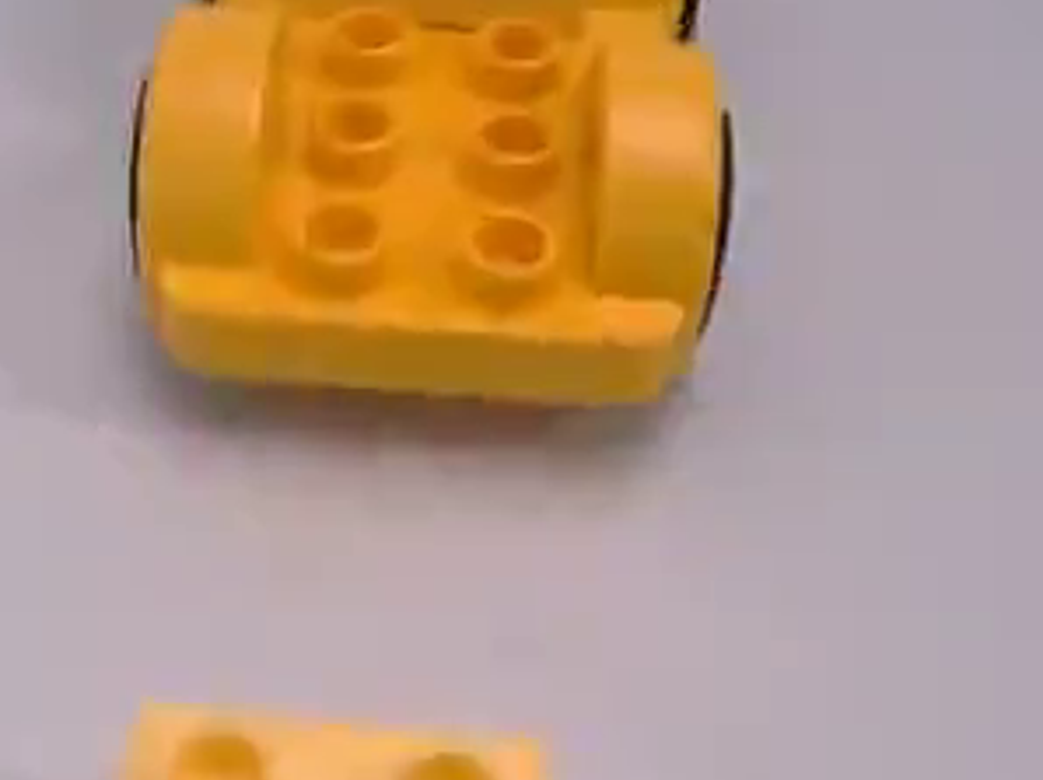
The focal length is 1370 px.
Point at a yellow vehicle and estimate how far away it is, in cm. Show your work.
Position in the image: (428, 134)
Opposite edges: (171, 24), (711, 69)
Size in pixels = sqrt((711 - 171)**2 + (69 - 24)**2) = 542 px
Physical size ~ 5.3 cm
Distance from the camera = focal length * physical size / size in pixels = 1370 * 5.3 / 542 = 13.4 cm
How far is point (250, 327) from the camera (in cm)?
13.0
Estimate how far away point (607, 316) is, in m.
0.129
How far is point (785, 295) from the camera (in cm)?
16.3
